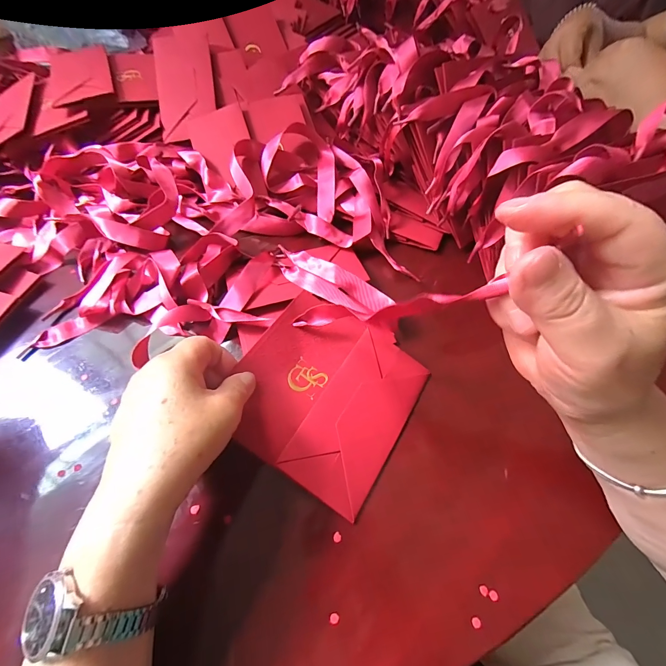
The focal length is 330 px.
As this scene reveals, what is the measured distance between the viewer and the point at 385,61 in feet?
1.23

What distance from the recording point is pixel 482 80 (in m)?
0.35

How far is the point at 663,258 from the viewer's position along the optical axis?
0.12 m

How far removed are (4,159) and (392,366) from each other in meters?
0.57

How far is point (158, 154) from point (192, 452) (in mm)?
381

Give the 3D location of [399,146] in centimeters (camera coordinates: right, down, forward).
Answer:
(8.0, -22.5, 40.0)

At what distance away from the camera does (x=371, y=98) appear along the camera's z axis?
0.39 meters

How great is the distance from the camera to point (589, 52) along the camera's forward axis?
46.7 cm

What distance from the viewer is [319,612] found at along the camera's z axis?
212mm

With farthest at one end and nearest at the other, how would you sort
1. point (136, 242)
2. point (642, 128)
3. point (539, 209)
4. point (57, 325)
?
point (136, 242)
point (57, 325)
point (642, 128)
point (539, 209)

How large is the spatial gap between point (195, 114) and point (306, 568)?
0.49 m

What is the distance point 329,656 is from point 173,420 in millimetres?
172

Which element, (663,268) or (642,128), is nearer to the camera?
(663,268)

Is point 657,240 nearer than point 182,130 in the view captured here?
Yes

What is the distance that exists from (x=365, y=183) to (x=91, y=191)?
1.143ft

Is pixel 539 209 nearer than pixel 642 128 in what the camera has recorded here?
Yes

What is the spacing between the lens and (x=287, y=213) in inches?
14.58

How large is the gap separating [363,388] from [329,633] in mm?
158

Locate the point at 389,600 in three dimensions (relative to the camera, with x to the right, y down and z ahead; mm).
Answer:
(37, 174, 216)

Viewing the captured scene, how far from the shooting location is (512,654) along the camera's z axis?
36.7cm

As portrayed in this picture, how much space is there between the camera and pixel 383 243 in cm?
37.3

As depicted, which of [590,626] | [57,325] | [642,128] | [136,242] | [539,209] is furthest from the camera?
[590,626]

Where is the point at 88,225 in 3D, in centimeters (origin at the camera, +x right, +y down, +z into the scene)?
(-27.0, -11.8, 36.5)
